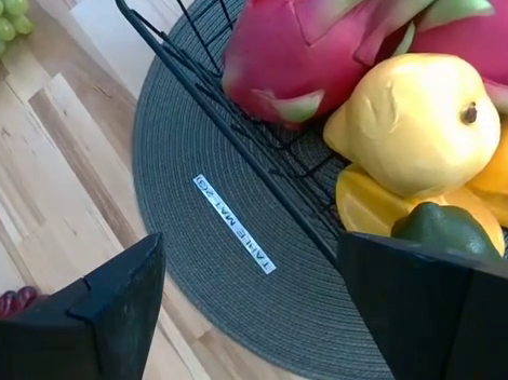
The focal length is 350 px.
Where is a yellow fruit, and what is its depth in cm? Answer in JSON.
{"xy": [414, 125], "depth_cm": 16.5}
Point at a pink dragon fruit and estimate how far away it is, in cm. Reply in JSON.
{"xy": [311, 38], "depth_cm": 18.8}
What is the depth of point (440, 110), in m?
0.164
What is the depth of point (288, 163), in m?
0.280
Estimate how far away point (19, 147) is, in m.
0.341
